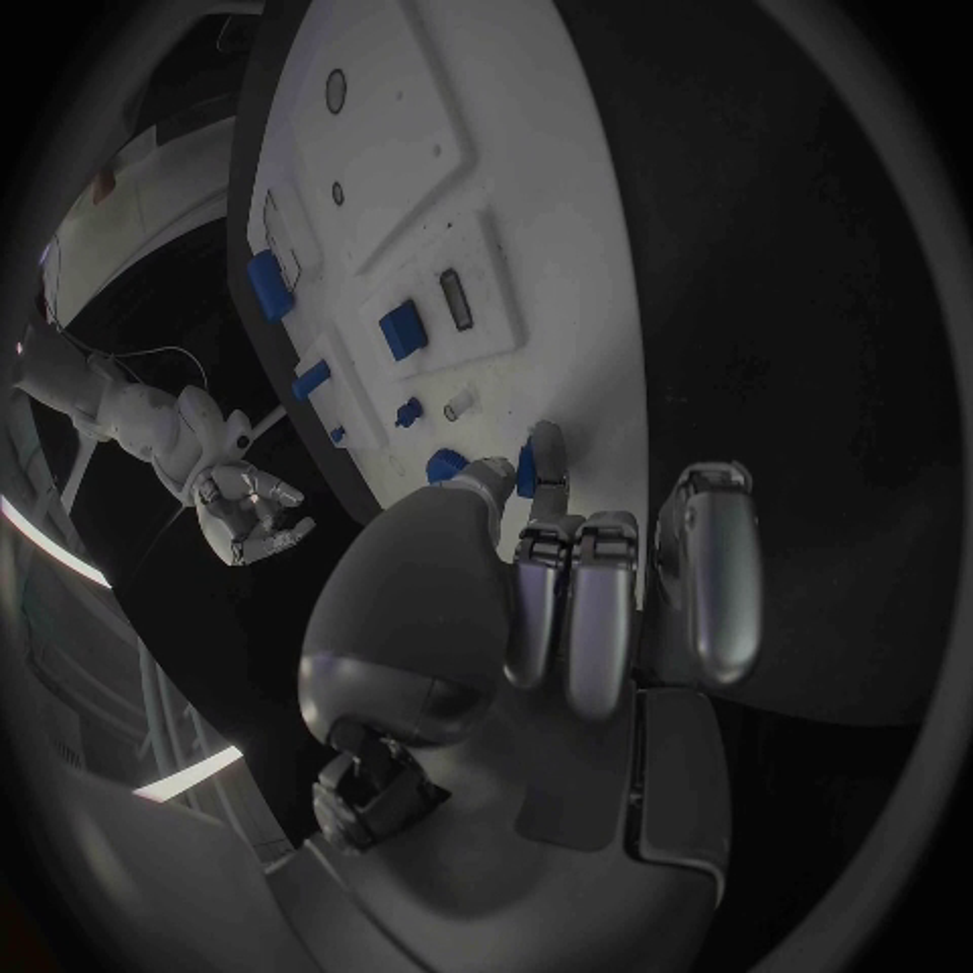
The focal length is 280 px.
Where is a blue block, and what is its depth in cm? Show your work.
Position in the image: (404, 329)
Opposite edges: (395, 310), (413, 351)
Span in the image = √((413 - 395)² + (351 - 310)²) = 45 px
True span ≈ 2.1 cm
Depth = focal length · true span / span in the image = 280 · 2.1 / 45 = 13.1 cm
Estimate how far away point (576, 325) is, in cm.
10.3
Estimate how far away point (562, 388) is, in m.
0.124
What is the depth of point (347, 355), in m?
0.221
